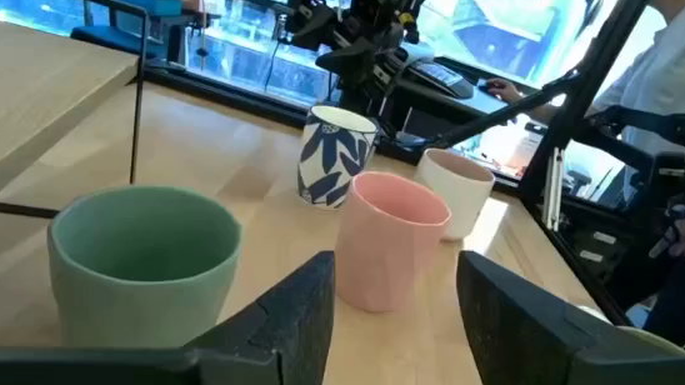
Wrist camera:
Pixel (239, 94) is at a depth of thirty inches.
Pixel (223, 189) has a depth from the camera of nineteen inches.
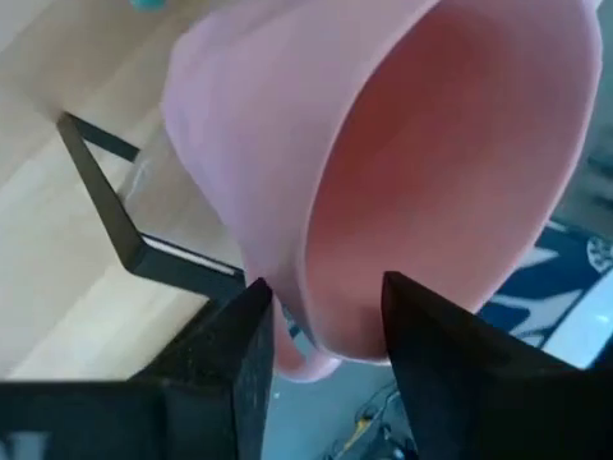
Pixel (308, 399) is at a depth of eighty-five inches.
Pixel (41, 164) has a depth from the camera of ten inches.
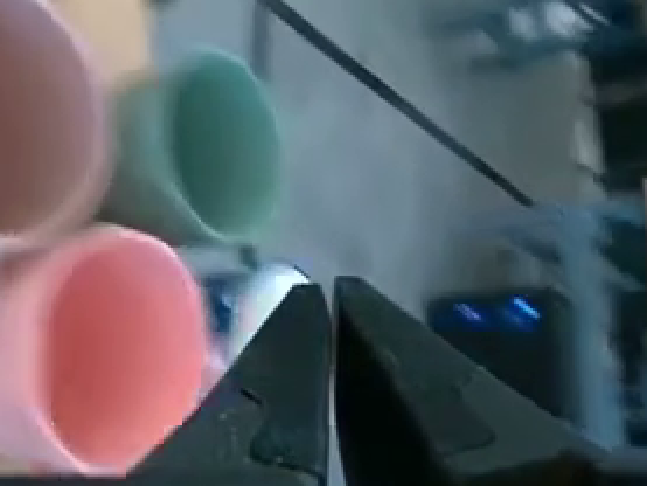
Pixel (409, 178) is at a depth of one hundred thirteen inches.
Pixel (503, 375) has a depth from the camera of one hundred eight inches.
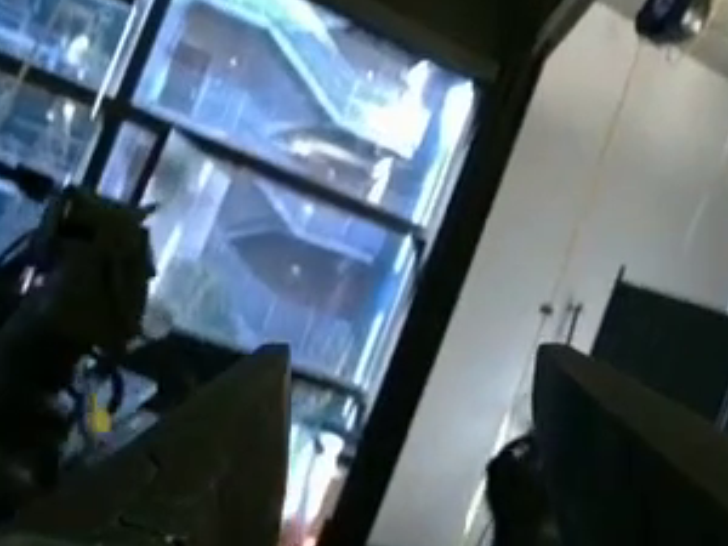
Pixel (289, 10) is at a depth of one hundred forty-five inches.
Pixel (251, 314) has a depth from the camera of one hundred fifty inches.
